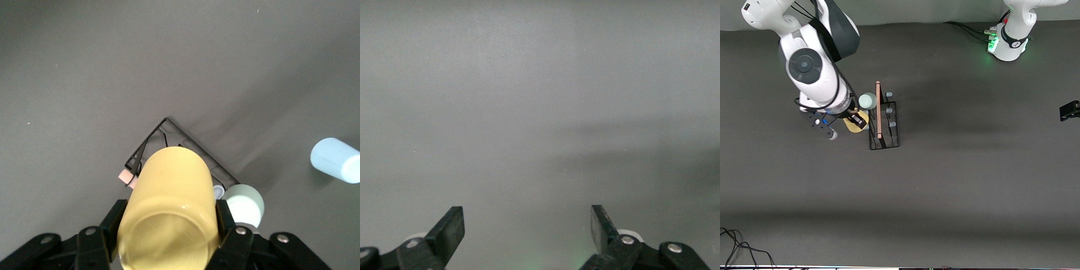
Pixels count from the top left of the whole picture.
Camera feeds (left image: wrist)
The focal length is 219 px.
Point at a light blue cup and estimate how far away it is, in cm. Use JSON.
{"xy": [337, 160], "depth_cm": 40.4}
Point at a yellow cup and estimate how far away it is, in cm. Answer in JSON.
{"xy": [169, 213], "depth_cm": 12.6}
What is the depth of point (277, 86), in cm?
42.8
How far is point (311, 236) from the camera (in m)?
0.524
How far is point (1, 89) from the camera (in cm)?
40.3
